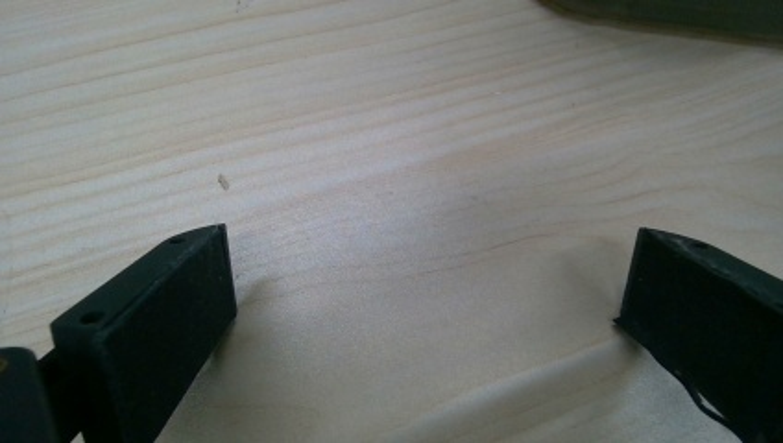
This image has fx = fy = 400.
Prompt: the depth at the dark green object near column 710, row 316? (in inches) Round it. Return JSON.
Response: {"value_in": 3}

